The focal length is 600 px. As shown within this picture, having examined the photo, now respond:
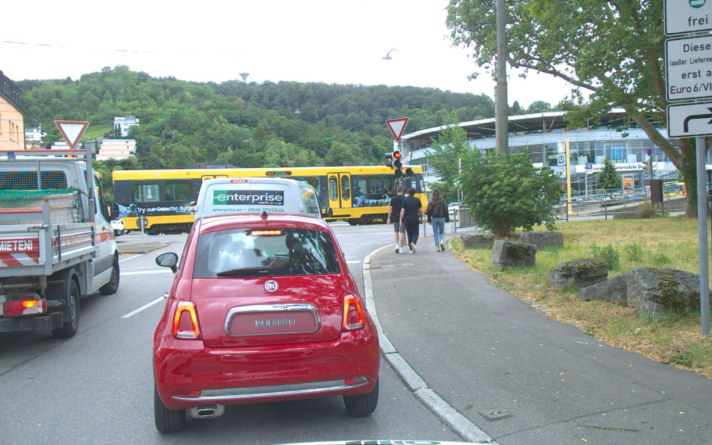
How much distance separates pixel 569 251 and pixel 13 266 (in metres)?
11.6

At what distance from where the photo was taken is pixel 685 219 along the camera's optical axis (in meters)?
23.4

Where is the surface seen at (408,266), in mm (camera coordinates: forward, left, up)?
(13187, -1016, -1008)

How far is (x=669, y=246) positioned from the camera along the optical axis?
13456mm

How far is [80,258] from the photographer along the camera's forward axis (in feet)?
25.4

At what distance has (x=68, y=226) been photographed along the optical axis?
6.84 metres

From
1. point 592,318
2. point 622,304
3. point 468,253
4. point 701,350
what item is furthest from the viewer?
point 468,253

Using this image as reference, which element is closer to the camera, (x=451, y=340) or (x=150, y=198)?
(x=451, y=340)

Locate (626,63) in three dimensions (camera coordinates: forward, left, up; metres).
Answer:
(6.02, -2.66, 1.49)

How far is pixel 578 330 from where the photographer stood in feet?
22.4

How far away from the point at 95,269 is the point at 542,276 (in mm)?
6968

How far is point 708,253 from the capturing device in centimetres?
1202

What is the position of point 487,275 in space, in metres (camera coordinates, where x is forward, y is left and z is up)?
(11.14, -2.33, -1.00)

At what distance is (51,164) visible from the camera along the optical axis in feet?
28.6

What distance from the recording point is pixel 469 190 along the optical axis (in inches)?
736

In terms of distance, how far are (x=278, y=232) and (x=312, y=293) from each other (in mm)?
610

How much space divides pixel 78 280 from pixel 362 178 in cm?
3146

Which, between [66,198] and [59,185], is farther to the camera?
[59,185]

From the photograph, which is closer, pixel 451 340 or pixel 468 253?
pixel 451 340

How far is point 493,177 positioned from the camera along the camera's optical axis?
18.0 m

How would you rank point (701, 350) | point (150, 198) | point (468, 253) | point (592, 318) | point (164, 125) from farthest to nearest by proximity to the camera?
point (164, 125) → point (150, 198) → point (468, 253) → point (592, 318) → point (701, 350)

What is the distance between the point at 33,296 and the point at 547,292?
6816 millimetres

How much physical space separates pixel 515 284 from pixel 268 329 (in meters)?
6.83
